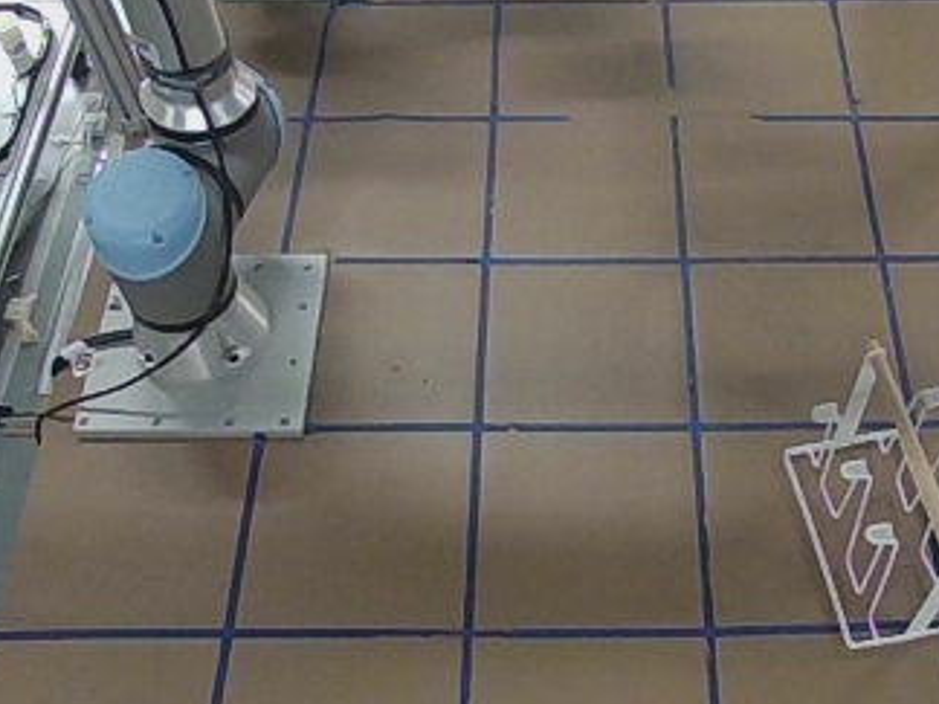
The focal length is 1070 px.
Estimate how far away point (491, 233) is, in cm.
132.1
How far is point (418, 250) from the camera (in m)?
1.308
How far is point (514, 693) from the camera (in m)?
1.034
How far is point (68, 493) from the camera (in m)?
1.144
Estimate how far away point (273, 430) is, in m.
1.175
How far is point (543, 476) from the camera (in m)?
1.153
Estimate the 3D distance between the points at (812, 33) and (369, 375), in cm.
81.2
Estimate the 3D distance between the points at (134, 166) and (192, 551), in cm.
38.8
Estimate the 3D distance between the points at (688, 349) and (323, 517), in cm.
45.1
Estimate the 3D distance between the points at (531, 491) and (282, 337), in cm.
34.6
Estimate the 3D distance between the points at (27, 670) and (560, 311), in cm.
68.0
